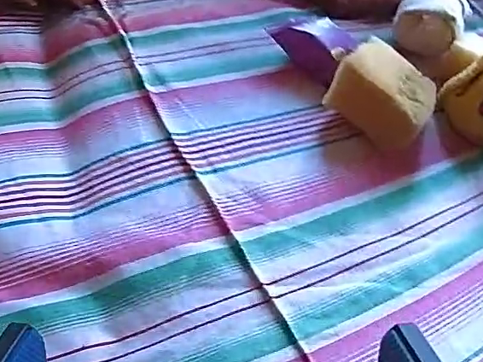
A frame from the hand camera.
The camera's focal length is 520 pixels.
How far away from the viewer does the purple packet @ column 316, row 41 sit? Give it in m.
~0.336 m

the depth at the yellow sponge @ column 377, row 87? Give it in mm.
~287 mm

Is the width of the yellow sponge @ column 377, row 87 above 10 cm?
nope

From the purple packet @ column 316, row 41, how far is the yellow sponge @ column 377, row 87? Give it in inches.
~2.7 in

